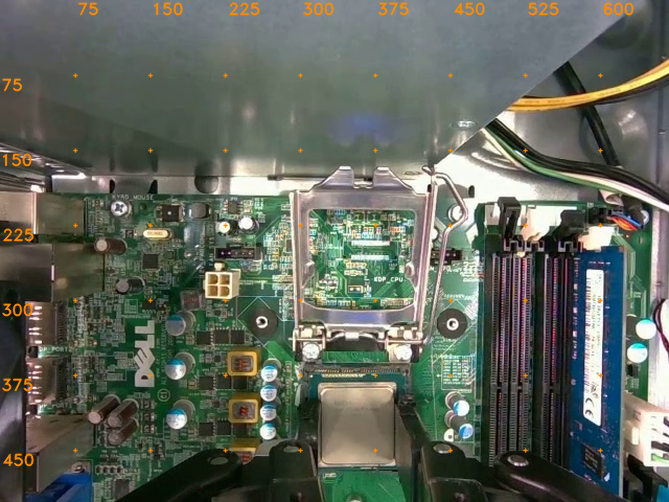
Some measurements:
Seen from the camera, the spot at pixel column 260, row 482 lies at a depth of 0.092 meters.
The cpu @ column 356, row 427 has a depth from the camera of 0.156 meters.
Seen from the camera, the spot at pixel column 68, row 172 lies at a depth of 0.160 meters.
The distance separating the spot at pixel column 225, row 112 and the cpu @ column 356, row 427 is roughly 0.121 meters.
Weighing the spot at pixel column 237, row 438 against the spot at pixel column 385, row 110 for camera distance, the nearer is the spot at pixel column 385, row 110.
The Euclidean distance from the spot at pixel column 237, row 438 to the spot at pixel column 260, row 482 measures 0.077 meters.
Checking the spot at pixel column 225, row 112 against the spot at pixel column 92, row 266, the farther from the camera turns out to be the spot at pixel column 92, row 266.
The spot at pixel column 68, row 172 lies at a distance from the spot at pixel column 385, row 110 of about 0.136 meters.
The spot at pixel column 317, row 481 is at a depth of 0.088 meters.
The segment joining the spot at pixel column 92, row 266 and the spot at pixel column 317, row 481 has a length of 0.119 meters.
